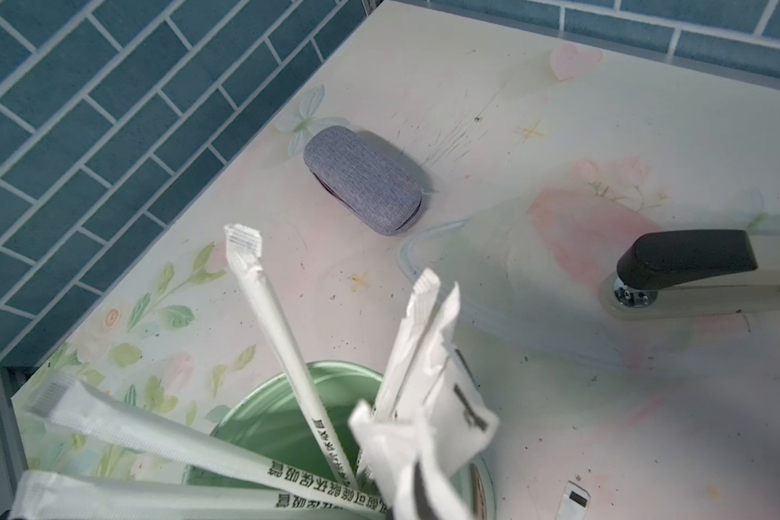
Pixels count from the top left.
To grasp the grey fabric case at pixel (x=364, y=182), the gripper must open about 5.8 cm.
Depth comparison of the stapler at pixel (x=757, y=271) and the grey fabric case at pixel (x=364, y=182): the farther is the grey fabric case.
